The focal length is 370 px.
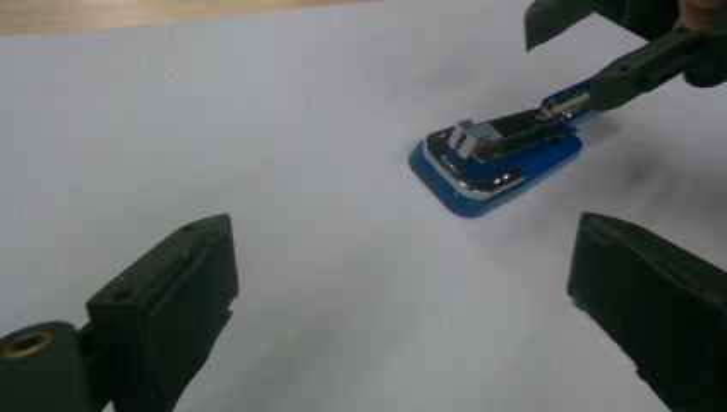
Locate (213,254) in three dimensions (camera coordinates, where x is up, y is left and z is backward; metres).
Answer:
(-0.011, 0.033, -0.081)

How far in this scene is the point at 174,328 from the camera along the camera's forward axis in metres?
0.067

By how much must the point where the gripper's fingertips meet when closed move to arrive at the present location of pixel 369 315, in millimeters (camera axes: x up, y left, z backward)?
(-40, 7, -49)

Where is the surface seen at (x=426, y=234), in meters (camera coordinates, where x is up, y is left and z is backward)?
(-0.015, -0.033, -0.198)

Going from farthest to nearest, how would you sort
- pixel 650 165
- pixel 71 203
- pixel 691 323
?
pixel 650 165 → pixel 71 203 → pixel 691 323

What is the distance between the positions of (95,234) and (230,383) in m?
0.089

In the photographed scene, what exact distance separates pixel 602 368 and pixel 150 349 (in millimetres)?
188

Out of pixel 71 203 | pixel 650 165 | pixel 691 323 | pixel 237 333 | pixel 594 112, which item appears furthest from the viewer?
pixel 650 165

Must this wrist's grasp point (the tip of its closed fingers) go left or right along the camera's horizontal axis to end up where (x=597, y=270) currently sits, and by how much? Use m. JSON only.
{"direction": "right", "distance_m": 0.043}

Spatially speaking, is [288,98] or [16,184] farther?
[288,98]

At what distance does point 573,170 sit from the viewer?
26.3 centimetres

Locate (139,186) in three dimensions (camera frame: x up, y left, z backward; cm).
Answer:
(1.0, 10.9, -18.0)

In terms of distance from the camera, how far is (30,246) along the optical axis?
0.151 m

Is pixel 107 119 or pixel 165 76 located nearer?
pixel 107 119

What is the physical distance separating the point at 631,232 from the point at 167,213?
0.581ft

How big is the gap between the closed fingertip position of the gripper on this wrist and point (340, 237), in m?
0.076

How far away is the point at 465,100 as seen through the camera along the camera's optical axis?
293mm

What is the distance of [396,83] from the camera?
0.945 ft

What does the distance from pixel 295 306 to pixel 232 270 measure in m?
0.074

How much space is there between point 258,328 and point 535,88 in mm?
308

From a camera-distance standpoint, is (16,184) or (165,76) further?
(165,76)

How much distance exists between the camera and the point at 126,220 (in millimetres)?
167

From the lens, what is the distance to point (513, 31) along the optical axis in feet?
1.328

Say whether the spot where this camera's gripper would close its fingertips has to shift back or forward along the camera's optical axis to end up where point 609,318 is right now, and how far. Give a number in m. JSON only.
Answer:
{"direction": "back", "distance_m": 0.034}

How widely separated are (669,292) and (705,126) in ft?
1.331

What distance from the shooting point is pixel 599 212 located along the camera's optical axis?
24.0cm

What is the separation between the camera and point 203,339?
0.077 metres
